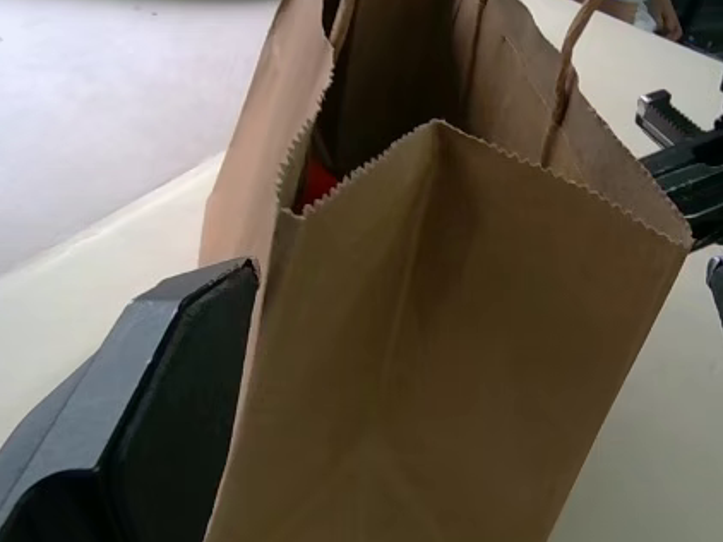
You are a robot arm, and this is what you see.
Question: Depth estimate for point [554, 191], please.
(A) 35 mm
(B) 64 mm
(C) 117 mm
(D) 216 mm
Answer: C

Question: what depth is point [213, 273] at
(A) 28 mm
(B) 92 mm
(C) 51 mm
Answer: B

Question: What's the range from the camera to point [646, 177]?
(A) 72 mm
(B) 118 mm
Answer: B

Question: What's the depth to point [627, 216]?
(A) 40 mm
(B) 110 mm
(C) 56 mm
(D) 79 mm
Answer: B

